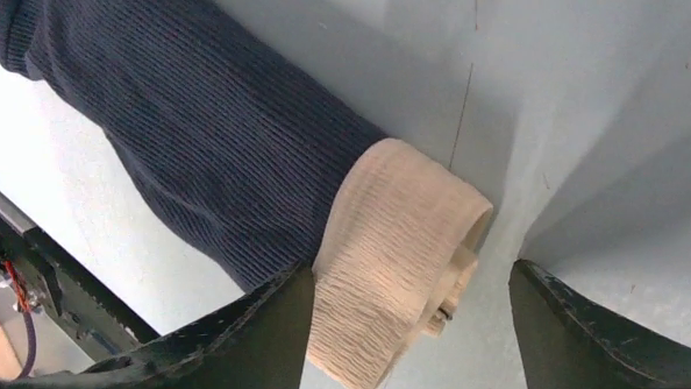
<question>Turned upside down by a half turn, would the image show the ribbed navy cloth at x=234, y=136 in its left half? Return JSON.</question>
<answer>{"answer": "no"}</answer>
<question>For a grab at the centre of this view, which way would the grab be too far relative to the ribbed navy cloth at x=234, y=136, right or left? Return JSON.</question>
<answer>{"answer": "right"}</answer>
